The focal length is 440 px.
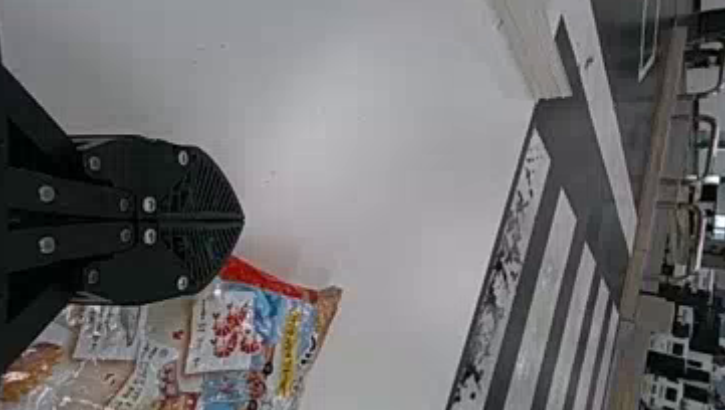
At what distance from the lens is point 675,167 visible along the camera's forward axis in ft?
22.692

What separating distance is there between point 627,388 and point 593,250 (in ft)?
10.468

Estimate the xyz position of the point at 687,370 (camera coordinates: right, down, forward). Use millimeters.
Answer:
(5804, 2960, 7507)

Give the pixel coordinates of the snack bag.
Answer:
[242, 360]

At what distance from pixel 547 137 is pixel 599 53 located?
4.495 feet

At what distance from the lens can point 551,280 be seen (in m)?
3.110

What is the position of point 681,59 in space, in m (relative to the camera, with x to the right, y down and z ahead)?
(4.937, -2.255, 6.642)

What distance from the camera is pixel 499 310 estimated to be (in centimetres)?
242.8

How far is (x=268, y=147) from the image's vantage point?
26.1cm

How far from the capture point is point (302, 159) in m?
0.281

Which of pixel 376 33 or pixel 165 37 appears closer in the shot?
pixel 165 37

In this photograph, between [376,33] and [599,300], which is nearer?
[376,33]

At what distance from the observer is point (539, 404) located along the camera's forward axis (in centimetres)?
318.0

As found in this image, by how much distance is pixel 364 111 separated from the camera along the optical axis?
1.056 ft

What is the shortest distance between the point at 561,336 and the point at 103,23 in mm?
3869

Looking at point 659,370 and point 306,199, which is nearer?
point 306,199

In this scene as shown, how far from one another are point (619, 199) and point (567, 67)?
2464mm

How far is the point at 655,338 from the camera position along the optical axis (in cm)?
746.1
